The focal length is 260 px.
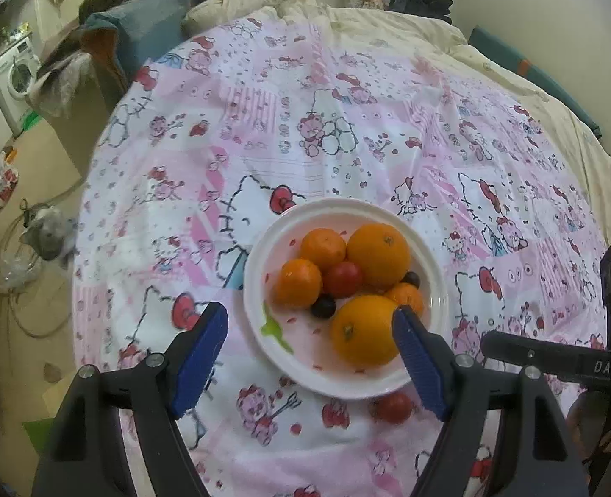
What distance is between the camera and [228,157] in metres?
0.286

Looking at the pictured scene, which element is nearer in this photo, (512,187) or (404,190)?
(404,190)

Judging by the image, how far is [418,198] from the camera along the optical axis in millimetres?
320

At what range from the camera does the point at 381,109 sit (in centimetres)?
39.6

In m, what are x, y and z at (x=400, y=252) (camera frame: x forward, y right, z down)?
(0.226, 0.085, 0.004)

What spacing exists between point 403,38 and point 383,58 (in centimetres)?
46.9

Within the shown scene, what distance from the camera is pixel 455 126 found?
1.263ft

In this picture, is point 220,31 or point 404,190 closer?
point 404,190

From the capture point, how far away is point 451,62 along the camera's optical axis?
2.371 ft

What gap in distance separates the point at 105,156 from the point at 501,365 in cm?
54.3

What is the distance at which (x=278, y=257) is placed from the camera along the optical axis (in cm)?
24.7

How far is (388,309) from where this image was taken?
193 millimetres

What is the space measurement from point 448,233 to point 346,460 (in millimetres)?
278

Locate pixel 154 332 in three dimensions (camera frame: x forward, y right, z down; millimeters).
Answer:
(183, -125, 70)

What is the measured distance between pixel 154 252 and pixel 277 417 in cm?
17.9

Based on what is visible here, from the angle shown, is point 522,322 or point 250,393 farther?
point 522,322

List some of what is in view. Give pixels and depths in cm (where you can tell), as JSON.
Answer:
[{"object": "cloth", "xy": [349, 136], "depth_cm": 32.1}, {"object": "washing machine", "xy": [14, 77]}, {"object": "cream quilt", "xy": [264, 0]}, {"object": "loose red tomato", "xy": [393, 407], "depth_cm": 18.4}, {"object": "white plate", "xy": [264, 243], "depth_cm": 24.0}]

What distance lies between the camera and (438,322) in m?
0.226
